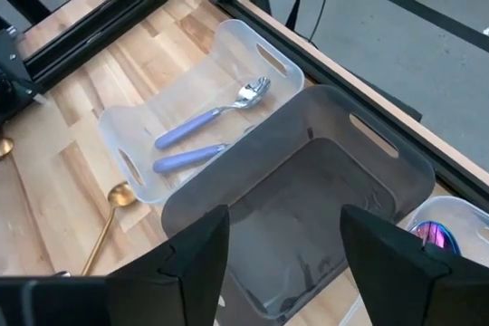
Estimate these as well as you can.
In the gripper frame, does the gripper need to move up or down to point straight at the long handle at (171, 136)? down
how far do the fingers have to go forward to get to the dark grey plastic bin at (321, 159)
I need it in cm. 21.1 centimeters
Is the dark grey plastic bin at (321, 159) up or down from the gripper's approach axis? down
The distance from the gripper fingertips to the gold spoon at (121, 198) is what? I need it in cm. 31.1 centimeters
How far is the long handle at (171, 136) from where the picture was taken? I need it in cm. 37.5 centimeters
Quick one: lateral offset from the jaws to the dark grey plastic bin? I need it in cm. 5.5 centimeters to the right
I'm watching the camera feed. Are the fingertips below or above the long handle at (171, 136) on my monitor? below
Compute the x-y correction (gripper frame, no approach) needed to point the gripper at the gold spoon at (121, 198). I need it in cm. 18.2 centimeters to the left, 11.1 centimeters down
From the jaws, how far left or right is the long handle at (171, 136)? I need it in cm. 12.5 centimeters to the left
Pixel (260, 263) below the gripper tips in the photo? yes
